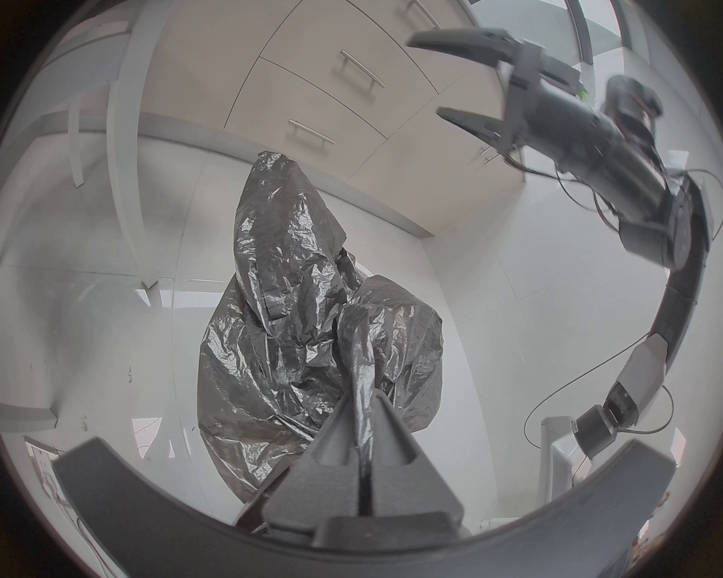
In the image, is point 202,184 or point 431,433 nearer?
point 202,184

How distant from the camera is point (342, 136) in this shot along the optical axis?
20.05 inches

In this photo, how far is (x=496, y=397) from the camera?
2.822 feet

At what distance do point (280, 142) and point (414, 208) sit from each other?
691 mm

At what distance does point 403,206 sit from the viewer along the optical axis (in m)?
0.903

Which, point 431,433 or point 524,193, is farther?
point 524,193

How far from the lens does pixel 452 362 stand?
902 millimetres

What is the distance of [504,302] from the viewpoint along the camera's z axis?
0.909 metres

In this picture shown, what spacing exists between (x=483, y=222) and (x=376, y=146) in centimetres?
80.5

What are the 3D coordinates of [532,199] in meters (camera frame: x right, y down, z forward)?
(0.941, -0.498, 0.794)

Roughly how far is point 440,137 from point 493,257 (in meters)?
0.708

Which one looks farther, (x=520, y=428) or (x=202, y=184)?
(x=520, y=428)

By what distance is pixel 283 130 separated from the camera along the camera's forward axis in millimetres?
442

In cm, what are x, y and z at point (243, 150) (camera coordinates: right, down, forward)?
(-38.3, -45.6, 48.9)

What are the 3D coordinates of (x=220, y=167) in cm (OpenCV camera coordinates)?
(-43.4, -37.8, 45.4)

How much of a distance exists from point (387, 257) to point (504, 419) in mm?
1105

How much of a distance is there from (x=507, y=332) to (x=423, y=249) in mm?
739

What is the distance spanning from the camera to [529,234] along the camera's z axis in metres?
0.818

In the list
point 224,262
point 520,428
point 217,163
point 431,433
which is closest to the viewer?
point 224,262

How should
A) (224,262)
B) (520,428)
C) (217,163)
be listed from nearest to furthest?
(224,262), (217,163), (520,428)

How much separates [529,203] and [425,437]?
1.246 meters

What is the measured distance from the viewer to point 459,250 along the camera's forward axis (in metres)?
1.112

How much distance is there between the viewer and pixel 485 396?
907 millimetres
